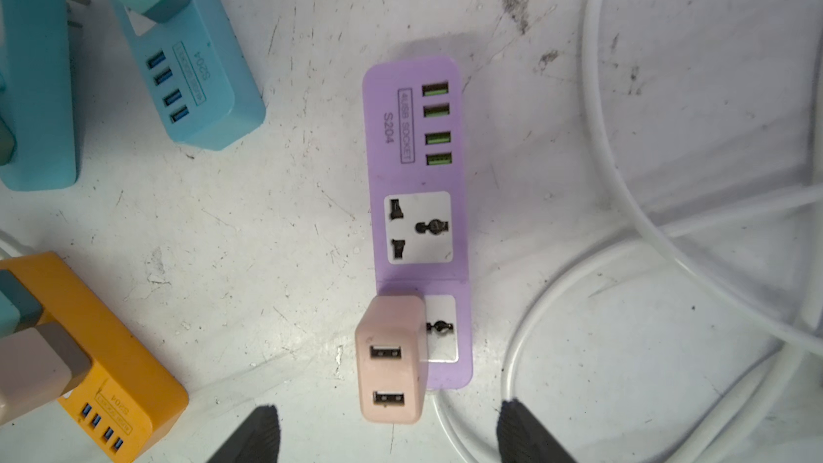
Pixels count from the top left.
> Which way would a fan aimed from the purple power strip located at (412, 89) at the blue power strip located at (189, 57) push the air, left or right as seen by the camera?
left
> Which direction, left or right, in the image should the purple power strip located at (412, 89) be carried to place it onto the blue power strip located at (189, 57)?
left
